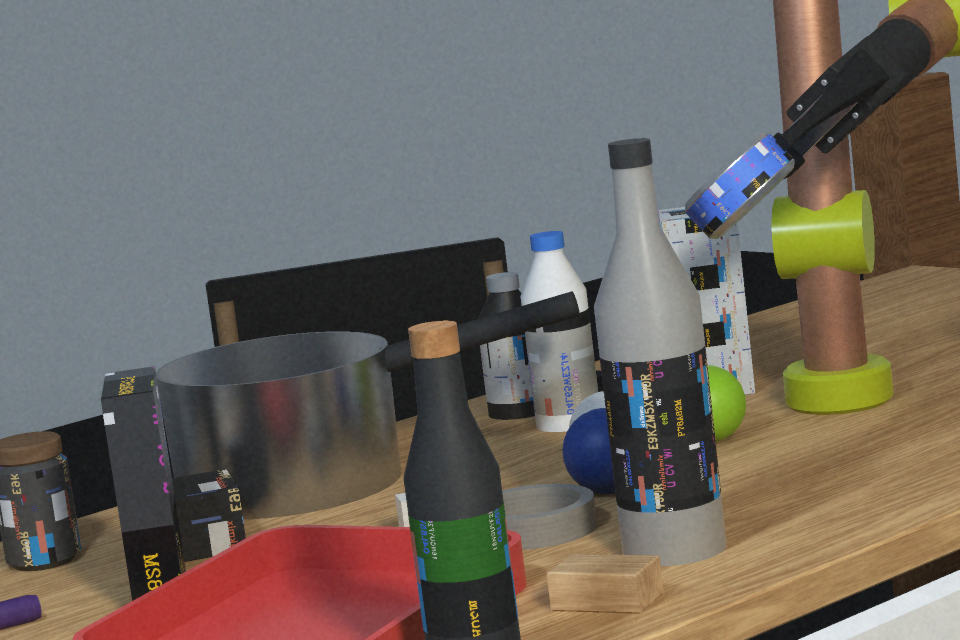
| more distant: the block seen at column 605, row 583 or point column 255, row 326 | Point column 255, row 326. |
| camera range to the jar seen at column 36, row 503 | 1.9 m. |
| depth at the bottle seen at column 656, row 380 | 1.7 m. |
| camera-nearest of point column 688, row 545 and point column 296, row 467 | Point column 688, row 545. |
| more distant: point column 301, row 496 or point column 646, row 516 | Point column 301, row 496. |
